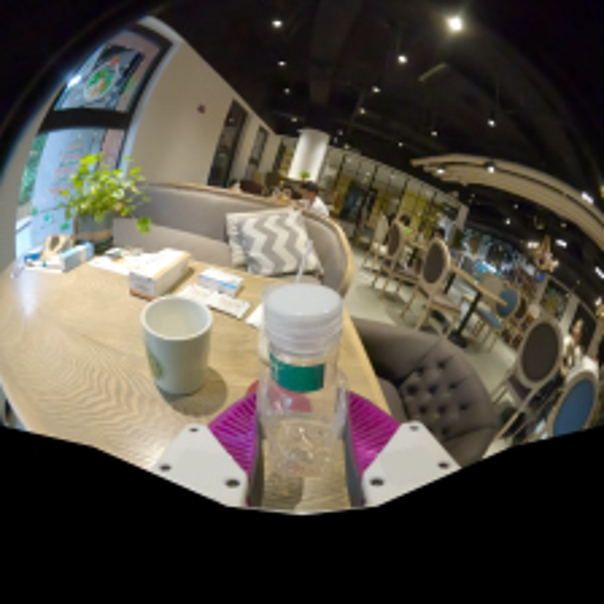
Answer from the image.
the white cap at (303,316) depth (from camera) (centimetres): 8.8
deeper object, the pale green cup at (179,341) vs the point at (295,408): pale green cup at (179,341)
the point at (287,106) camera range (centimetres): 373.0
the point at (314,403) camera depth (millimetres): 104
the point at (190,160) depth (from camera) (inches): 90.2
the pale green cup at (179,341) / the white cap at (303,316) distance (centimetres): 17.4
